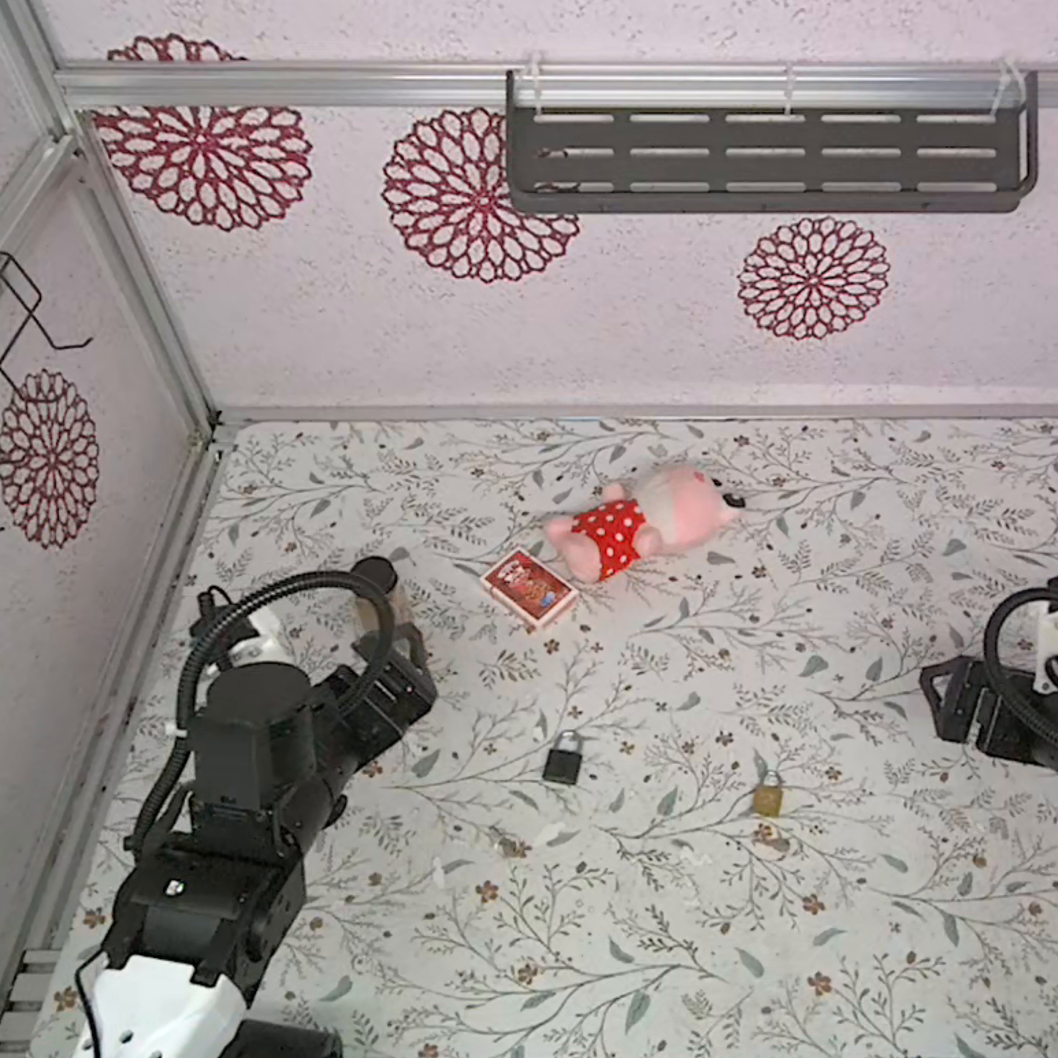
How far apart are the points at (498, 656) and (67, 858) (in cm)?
42.1
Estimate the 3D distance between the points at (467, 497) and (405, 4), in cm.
50.3
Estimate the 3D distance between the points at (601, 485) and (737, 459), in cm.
16.9
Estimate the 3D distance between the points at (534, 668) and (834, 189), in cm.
54.4
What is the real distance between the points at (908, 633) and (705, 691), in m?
0.221
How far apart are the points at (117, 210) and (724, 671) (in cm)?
77.3
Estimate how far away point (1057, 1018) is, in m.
0.810
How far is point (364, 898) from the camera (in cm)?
87.3
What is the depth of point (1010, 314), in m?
1.180
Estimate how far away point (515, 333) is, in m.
1.194
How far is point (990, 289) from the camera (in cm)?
115.7
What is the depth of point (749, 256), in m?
1.127
